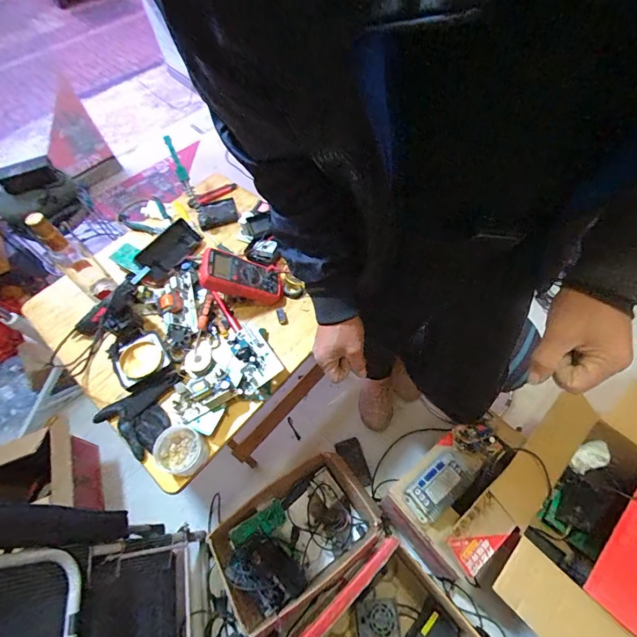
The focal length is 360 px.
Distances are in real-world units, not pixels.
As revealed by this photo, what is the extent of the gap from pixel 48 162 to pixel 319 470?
1.52m

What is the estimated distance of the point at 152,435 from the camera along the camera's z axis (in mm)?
715

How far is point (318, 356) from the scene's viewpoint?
53.4 cm

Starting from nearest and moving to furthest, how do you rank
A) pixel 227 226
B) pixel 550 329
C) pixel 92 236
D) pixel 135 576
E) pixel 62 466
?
pixel 550 329 → pixel 135 576 → pixel 227 226 → pixel 62 466 → pixel 92 236

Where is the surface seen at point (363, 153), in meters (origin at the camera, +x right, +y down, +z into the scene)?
(0.059, -0.215, 0.468)

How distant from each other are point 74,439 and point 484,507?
3.724 feet

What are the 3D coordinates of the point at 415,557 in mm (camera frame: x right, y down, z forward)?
(276, 676, 1015)

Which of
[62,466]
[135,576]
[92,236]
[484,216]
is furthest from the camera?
[92,236]

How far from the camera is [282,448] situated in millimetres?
1200

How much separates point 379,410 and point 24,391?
4.017 ft

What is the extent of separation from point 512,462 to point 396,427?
1.380 ft

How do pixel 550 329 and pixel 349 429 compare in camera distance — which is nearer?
pixel 550 329

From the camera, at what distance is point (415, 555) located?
3.327ft

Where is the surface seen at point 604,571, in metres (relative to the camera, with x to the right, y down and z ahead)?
(0.617, 0.546, 0.773)

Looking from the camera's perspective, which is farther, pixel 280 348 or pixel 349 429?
pixel 349 429

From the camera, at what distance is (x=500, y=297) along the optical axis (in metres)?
0.63

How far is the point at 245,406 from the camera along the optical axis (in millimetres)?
726

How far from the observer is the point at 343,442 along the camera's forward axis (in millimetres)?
1197

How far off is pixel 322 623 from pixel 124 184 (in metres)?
2.19

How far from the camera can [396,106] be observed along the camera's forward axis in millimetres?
458

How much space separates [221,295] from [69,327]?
38.5cm

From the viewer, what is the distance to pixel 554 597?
75.7cm

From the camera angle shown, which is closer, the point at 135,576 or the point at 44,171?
the point at 135,576
